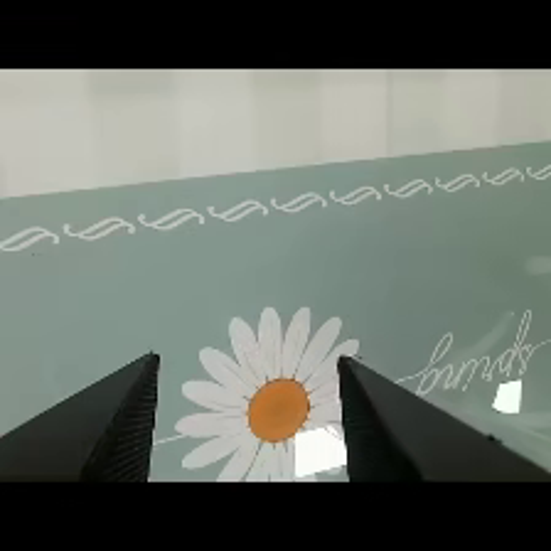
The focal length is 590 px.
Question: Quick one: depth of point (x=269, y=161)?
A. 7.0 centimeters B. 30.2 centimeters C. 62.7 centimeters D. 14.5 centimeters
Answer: B

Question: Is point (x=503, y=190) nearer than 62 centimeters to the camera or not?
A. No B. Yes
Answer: B

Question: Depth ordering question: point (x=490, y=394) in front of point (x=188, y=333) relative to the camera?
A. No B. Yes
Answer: A

